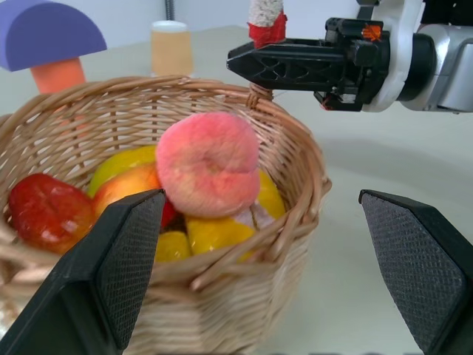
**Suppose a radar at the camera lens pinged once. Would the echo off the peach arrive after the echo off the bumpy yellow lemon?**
no

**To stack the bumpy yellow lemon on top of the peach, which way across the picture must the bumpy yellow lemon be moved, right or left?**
right

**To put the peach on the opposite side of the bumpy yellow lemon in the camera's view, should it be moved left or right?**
left

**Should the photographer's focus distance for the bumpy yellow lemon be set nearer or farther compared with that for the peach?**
farther

